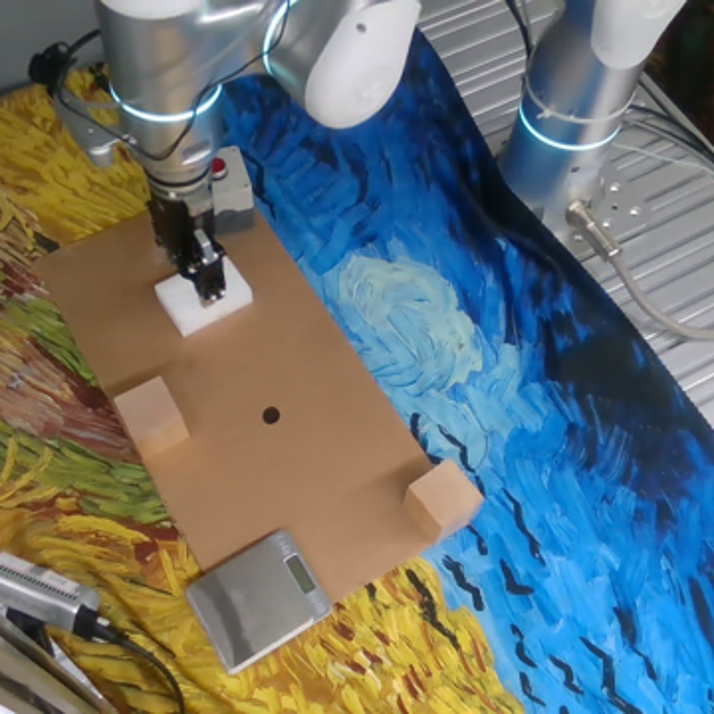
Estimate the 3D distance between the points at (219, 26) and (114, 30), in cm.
8.5
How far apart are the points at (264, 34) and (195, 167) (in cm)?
15.8
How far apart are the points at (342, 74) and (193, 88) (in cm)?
14.0
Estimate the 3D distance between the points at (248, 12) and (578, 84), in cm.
41.9
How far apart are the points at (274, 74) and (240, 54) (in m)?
0.033
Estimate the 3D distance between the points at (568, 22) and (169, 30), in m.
0.450
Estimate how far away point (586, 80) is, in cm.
99.6
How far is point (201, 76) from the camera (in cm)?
79.4
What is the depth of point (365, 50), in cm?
73.9
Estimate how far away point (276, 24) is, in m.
0.770
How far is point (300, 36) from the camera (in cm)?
75.5
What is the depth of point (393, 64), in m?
0.771
